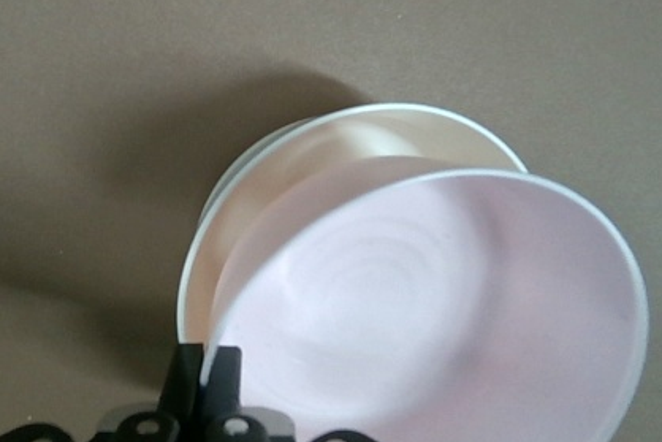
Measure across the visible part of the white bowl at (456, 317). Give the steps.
Actual size: about 12.8 cm
Opposite edges: (237, 244), (633, 386)
Size in the image = sqrt((633 - 237)^2 + (386 - 244)^2) = 421 px
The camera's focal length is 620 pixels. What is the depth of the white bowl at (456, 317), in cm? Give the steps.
Depth = focal length * actual size / size in the image = 620 * 12.8 / 421 = 18.9 cm
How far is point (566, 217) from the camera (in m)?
0.18
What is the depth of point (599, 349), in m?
0.19
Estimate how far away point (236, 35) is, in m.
0.19
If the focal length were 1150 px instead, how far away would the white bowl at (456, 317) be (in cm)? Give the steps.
Depth = focal length * actual size / size in the image = 1150 * 12.8 / 421 = 35.0 cm
